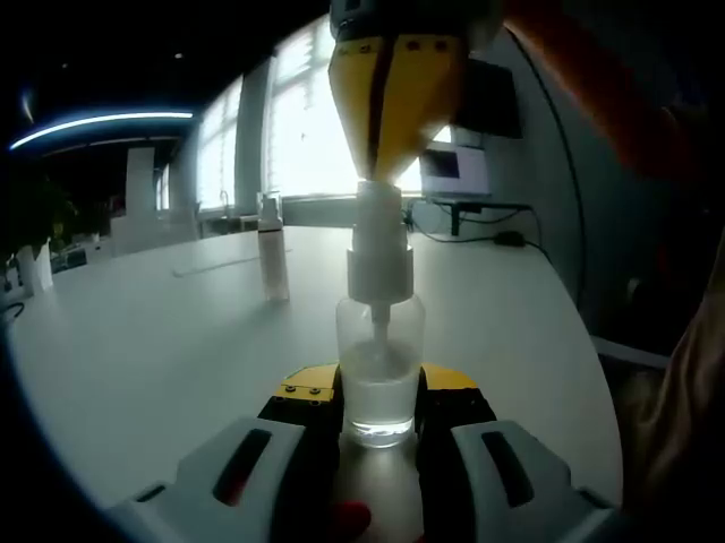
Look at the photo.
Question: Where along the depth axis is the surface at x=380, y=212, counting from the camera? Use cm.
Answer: 7.2 cm.

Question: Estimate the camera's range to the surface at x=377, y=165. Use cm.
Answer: 7.0 cm.

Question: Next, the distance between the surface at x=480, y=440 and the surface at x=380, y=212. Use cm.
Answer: 7.4 cm.

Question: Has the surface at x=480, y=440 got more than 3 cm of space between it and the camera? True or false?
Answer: True.

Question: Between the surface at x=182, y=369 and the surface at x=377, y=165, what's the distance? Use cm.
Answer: 18.1 cm.

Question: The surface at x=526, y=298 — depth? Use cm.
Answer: 24.5 cm.

